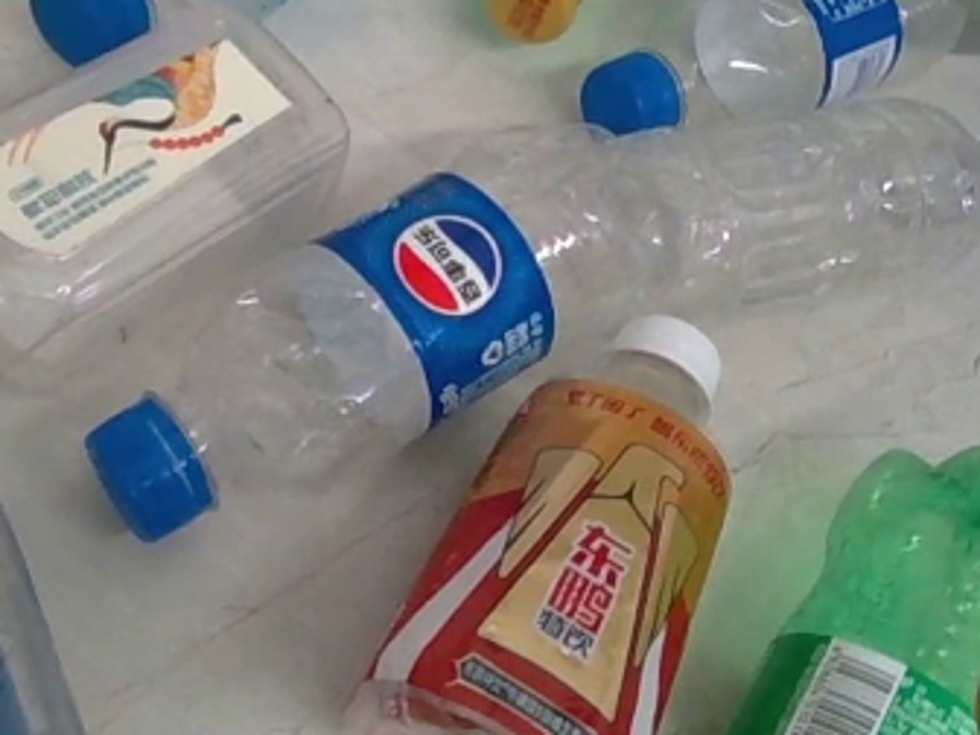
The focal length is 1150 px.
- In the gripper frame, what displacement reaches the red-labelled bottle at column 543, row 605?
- right 29 millimeters, down 96 millimeters, forward 109 millimeters
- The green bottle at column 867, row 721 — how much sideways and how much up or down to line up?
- right 100 millimeters, down 125 millimeters
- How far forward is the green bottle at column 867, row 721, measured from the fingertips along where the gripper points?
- 104 millimeters
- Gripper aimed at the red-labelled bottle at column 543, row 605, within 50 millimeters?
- no
